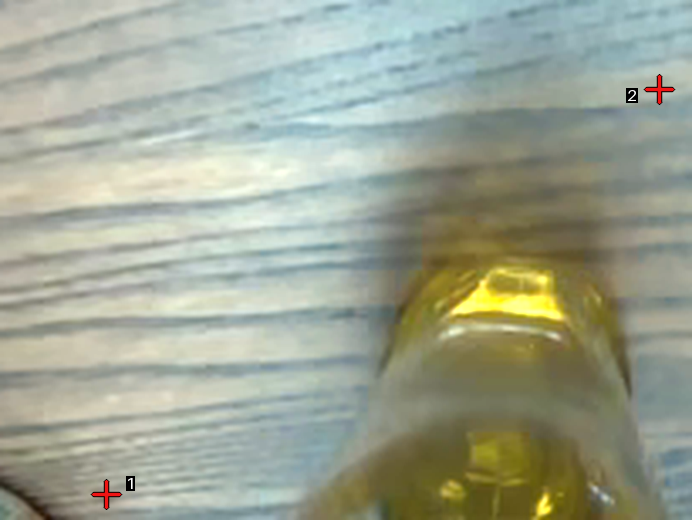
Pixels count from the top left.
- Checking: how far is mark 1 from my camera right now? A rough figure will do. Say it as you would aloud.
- two hundred twenty-four millimetres
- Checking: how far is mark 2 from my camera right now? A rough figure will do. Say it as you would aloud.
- one hundred ninety-five millimetres
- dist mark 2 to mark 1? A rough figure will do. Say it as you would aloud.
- one hundred thirty-three millimetres
